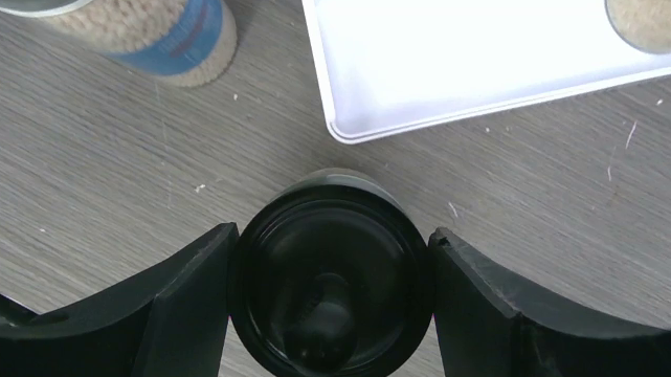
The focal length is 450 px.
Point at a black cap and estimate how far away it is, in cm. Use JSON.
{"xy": [330, 327], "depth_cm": 9.3}
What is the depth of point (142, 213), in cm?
26.8
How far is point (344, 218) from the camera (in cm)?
12.7
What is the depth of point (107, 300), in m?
0.085
